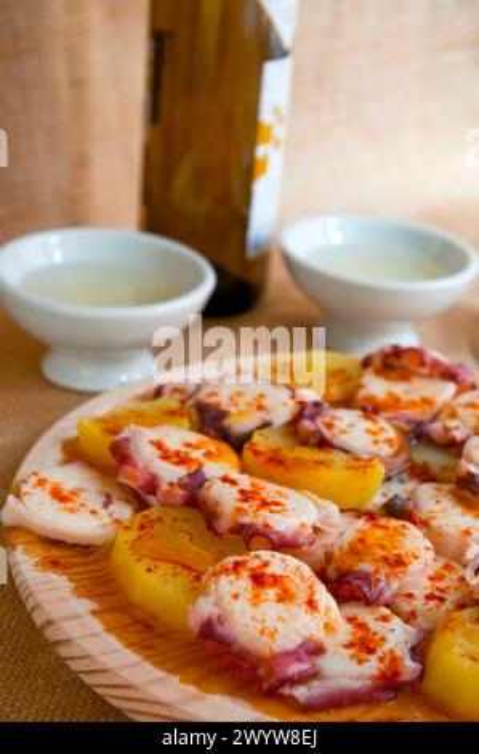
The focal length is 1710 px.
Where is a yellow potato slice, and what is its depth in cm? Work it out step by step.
Pixel: (313, 467)
Edge pixels: (244, 448), (378, 488)
Size in the image = √((378 − 244)² + (488 − 448)²) = 140 px
True size ≈ 5.0 cm
Depth = focal length × true size / size in the image = 1710 × 5.0 / 140 = 61.1 cm
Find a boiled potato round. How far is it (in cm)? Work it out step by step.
Pixel: (167, 560)
Edge pixels: (127, 595), (205, 525)
Size in the image = √((205 − 127)² + (595 − 525)²) = 105 px
True size ≈ 3.4 cm
Depth = focal length × true size / size in the image = 1710 × 3.4 / 105 = 55.4 cm
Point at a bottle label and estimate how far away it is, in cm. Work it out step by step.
Pixel: (268, 154)
Edge pixels: (257, 255), (279, 58)
Size in the image = √((279 − 257)² + (255 − 58)²) = 198 px
True size ≈ 9.6 cm
Depth = focal length × true size / size in the image = 1710 × 9.6 / 198 = 82.9 cm
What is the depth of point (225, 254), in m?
0.868
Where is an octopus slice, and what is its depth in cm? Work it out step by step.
Pixel: (266, 613)
Edge pixels: (204, 579), (326, 645)
Size in the image = √((326 − 204)² + (645 − 579)²) = 139 px
True size ≈ 4.2 cm
Depth = focal length × true size / size in the image = 1710 × 4.2 / 139 = 51.7 cm
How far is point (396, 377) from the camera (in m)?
0.691
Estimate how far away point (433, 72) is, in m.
1.114
